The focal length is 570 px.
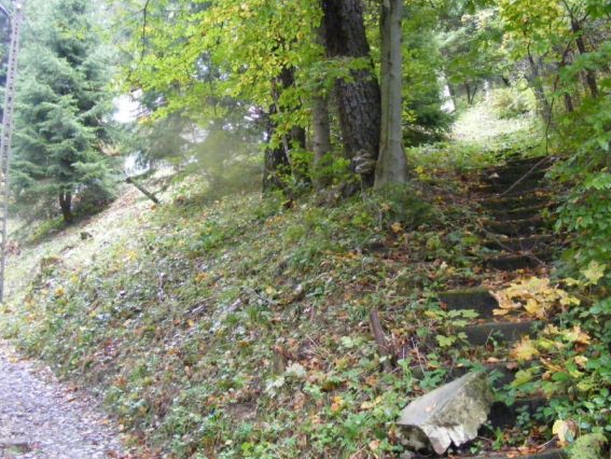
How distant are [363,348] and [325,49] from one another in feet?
16.1

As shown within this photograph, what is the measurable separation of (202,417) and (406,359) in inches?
95.7

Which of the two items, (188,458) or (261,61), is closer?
(188,458)

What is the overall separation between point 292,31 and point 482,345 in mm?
5110

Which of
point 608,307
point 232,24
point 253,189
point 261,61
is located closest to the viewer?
point 608,307

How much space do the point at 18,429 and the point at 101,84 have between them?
16.4m

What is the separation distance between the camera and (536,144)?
34.9 ft

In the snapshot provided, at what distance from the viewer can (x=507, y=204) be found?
24.8 ft

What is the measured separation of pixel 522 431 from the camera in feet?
12.8

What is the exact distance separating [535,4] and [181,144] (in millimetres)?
9499

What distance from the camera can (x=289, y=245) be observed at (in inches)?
336

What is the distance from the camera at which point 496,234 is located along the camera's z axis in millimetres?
6784

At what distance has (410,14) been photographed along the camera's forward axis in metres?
8.77

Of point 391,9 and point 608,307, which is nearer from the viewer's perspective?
point 608,307

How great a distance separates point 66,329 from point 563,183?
9335 mm

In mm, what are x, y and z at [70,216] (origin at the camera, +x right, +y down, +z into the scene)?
(-8952, -512, 21964)

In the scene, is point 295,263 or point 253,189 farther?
point 253,189

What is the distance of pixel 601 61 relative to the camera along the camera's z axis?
459cm

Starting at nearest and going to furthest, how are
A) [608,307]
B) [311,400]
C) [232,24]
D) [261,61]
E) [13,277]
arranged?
1. [608,307]
2. [311,400]
3. [232,24]
4. [261,61]
5. [13,277]

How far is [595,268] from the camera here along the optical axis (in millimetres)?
4228

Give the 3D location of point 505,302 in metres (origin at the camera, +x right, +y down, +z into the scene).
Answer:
(1.69, 0.61, 4.83)

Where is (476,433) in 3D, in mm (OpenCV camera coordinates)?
(1166, 1390, 3889)

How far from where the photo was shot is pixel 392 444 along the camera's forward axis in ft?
13.3
